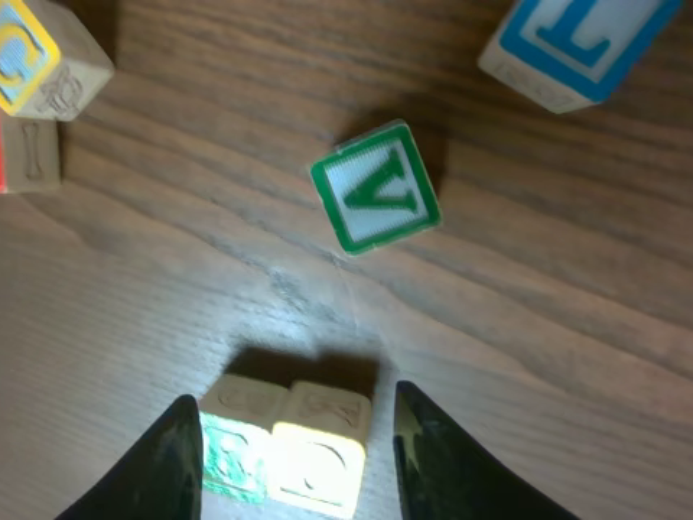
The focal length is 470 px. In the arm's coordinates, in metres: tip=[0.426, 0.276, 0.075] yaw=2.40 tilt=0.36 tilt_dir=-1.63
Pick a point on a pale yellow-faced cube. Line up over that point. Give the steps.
Pale yellow-faced cube: pixel (324, 423)
Where the gripper would land: (335, 321)
Error right in the image ≈ 0.000 m
Error up in the image ≈ -0.028 m
Image right, in the arm's axes = (cos(yaw), sin(yaw)) = (cos(2.40), sin(2.40)) = (-0.737, 0.675)
Image up, in the arm's axes = (-sin(yaw), cos(yaw)) = (-0.675, -0.737)
Move = error right * image right + error up * image up = 0.000 * (-0.737, 0.675) + (-0.028) * (-0.675, -0.737) = (0.019, 0.021) m
Target = tip + move = (0.426, 0.276) + (0.019, 0.021) = (0.445, 0.297) m
Distance to move = sqrt(0.019^2 + 0.021^2) = 0.028 m
Already lined up (within 0.02 m)? 0.028 >= 0.02, so no
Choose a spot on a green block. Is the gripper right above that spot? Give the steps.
Green block: pixel (371, 182)
Where the gripper would land: (335, 321)
Error right in the image ≈ 0.013 m
Error up in the image ≈ 0.049 m
Image right, in the arm's axes = (cos(yaw), sin(yaw)) = (cos(2.40), sin(2.40)) = (-0.737, 0.675)
Image up, in the arm's axes = (-sin(yaw), cos(yaw)) = (-0.675, -0.737)
Move = error right * image right + error up * image up = 0.013 * (-0.737, 0.675) + 0.049 * (-0.675, -0.737) = (-0.043, -0.027) m
Target = tip + move = (0.426, 0.276) + (-0.043, -0.027) = (0.383, 0.249) m
Distance to move = sqrt((-0.043)^2 + (-0.027)^2) = 0.051 m
Lined up (within 0.02 m)? 0.051 >= 0.02, so no
